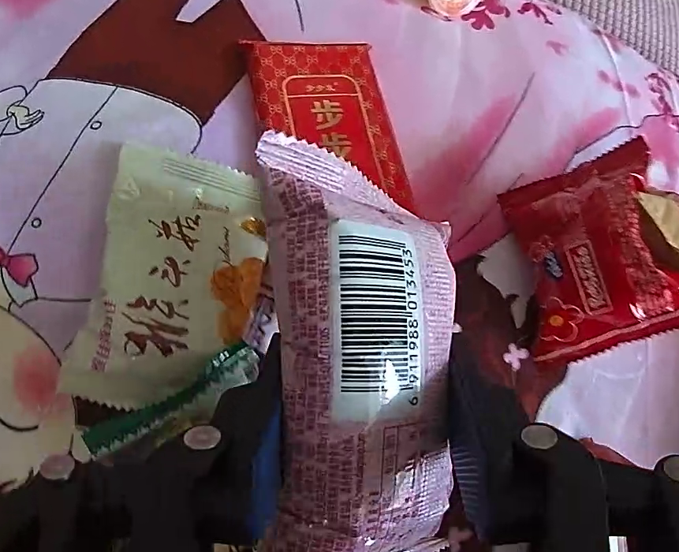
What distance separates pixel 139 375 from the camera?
0.138m

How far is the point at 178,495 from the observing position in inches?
2.63

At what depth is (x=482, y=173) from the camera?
0.664 feet

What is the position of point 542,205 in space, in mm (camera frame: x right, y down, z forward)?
(78, -26, 173)

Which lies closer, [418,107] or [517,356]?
[517,356]

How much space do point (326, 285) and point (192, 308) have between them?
69 millimetres

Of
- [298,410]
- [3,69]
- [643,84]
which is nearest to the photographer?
[298,410]

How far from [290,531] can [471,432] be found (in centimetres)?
4.2

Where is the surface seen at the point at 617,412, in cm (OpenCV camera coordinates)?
(11.8, 6.2, 17.7)

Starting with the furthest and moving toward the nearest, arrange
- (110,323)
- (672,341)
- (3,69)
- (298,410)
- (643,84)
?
(643,84), (672,341), (3,69), (110,323), (298,410)

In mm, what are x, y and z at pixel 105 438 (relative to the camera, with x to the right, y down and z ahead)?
(-76, 54, 138)

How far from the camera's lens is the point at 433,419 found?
9.7 cm

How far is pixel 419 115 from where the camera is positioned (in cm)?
20.3

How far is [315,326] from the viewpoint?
0.307 feet

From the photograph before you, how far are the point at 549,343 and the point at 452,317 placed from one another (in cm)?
8.9

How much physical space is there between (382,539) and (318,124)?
0.142 metres

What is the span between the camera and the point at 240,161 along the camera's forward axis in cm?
17.1

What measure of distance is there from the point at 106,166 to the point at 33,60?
7.4cm

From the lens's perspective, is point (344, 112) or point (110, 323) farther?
point (344, 112)

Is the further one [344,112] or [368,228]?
[344,112]

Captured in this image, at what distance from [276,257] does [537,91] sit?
19.3 cm

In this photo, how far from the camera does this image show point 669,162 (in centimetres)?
22.7

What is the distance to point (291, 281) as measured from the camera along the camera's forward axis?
0.317 ft
